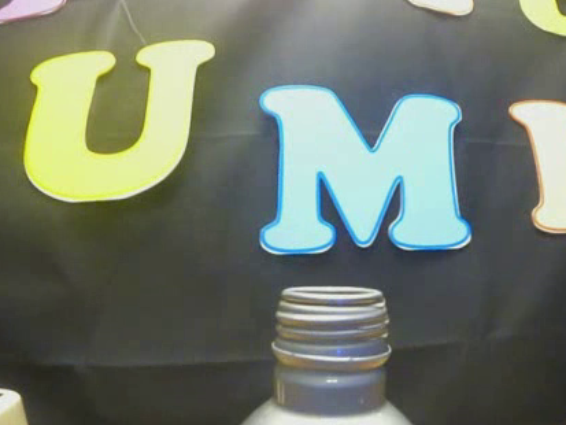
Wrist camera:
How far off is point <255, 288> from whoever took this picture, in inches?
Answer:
23.9 inches
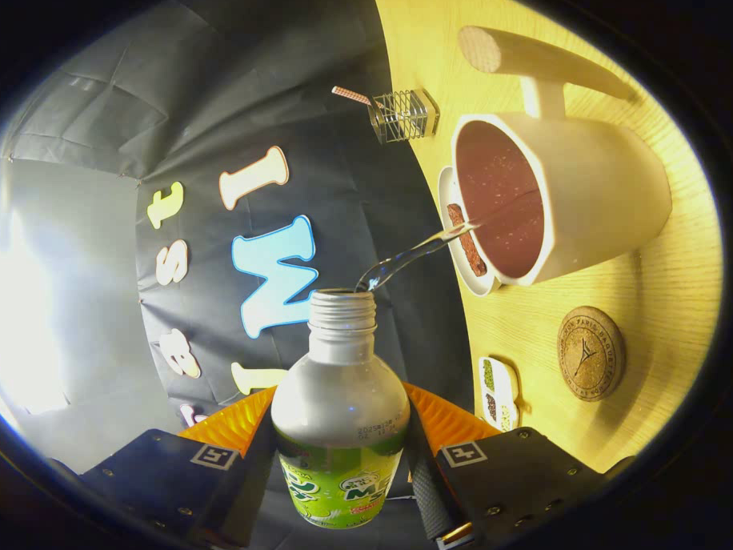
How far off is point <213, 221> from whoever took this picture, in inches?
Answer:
31.2 inches
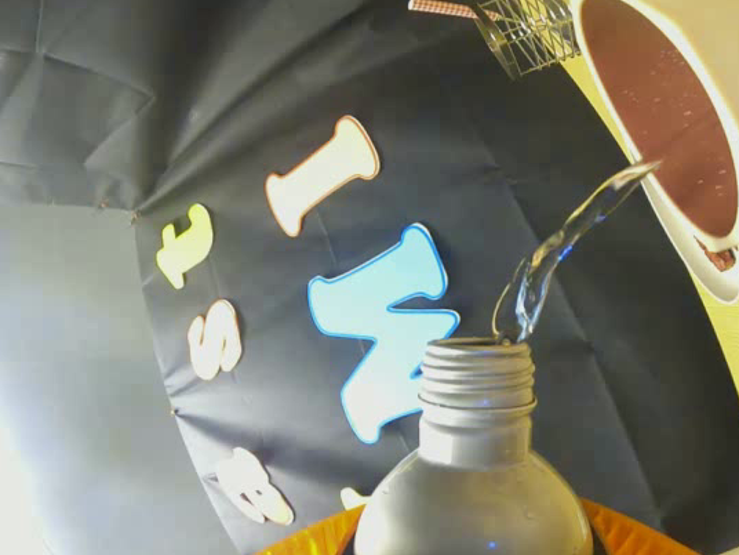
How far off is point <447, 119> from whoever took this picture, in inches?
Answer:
29.3 inches
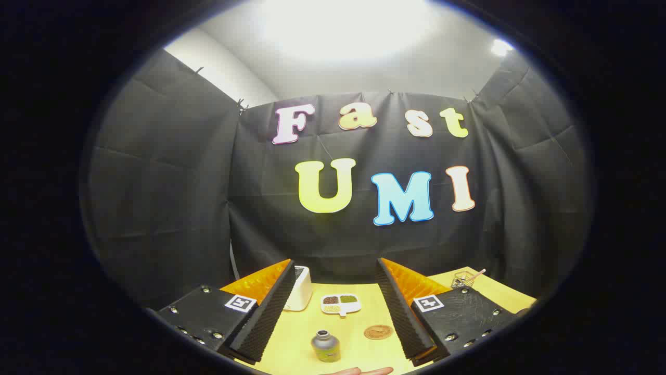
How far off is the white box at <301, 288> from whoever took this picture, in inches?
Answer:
19.7 inches
